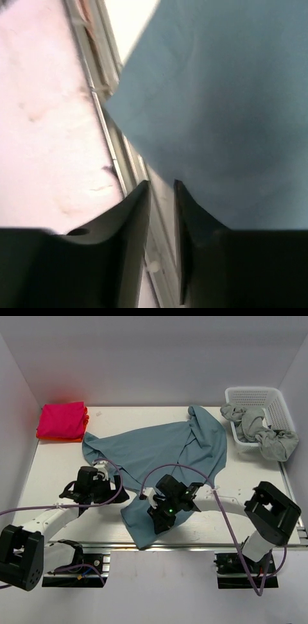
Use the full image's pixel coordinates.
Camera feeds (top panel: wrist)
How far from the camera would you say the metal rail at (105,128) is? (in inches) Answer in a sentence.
The metal rail at (105,128) has a depth from the camera of 8.2 in.
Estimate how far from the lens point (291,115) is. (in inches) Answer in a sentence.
Relative to the camera, point (291,115) sits at a depth of 5.3 in.
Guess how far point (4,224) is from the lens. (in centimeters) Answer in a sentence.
In this image, the depth of point (4,224) is roughly 34.9 cm.
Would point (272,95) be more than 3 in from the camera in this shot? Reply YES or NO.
YES
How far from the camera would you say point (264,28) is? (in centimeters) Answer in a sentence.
Point (264,28) has a depth from the camera of 13.2 cm.
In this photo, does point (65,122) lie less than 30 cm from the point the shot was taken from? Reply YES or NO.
YES
